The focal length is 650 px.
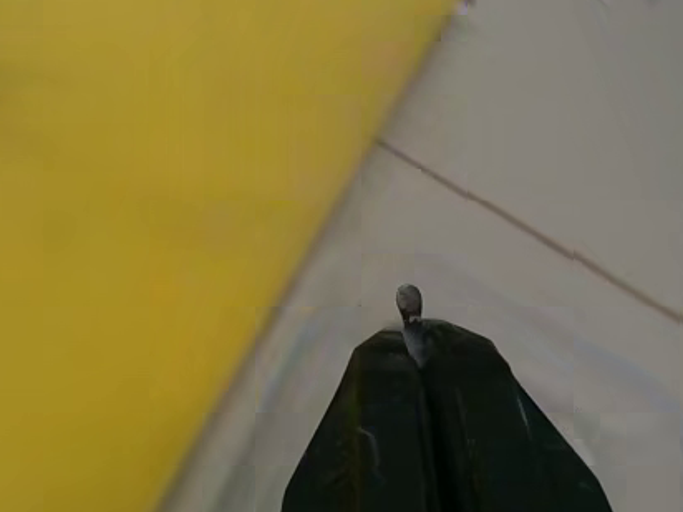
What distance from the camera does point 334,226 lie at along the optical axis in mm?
248

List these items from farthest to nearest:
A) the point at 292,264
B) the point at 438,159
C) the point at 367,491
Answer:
the point at 438,159
the point at 292,264
the point at 367,491

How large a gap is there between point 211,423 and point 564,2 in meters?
0.338

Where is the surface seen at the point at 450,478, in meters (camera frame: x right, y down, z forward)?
(0.011, 0.023, 0.065)

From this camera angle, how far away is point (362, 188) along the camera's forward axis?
26.2 cm

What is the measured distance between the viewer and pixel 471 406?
0.229 feet

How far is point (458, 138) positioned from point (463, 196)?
0.105ft

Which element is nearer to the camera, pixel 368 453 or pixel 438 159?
pixel 368 453

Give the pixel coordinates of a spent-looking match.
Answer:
[410, 310]

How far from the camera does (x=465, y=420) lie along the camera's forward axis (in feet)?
0.222

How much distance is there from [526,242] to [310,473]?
230 mm

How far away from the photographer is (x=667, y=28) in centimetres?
42.7

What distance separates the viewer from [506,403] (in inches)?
2.79

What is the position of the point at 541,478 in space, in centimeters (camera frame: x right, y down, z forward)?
(2.0, 2.2, 6.3)

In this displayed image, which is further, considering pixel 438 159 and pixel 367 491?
pixel 438 159

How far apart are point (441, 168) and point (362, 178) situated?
0.134 ft

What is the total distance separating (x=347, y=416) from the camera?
0.234 feet

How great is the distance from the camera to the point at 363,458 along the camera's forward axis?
65 mm
